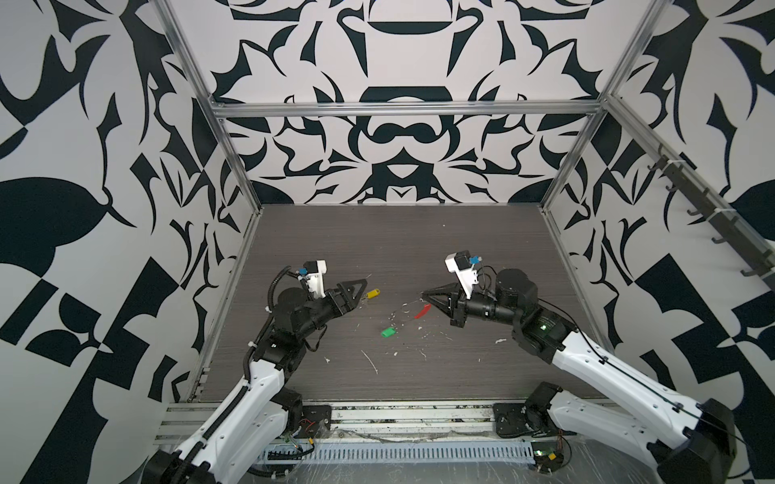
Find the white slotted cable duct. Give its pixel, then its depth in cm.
(466, 452), 71.4 cm
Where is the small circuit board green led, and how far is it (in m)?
(549, 456), 0.711 m
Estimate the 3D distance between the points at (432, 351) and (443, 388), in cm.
10.0
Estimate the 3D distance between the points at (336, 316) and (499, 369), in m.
0.481
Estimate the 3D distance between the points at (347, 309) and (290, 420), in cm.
26.2
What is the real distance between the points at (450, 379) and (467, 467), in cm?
18.9
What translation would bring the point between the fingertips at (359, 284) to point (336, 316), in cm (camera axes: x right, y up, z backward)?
-4.5, -6.1, 7.1
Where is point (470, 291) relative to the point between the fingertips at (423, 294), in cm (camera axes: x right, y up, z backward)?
9.1, 1.5, 5.1
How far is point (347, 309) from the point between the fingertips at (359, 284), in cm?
10.7
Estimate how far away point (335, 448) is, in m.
0.716
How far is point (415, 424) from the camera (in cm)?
75.2
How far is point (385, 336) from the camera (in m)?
0.823
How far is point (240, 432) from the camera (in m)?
0.487
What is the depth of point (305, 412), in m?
0.757
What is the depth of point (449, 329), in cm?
90.7
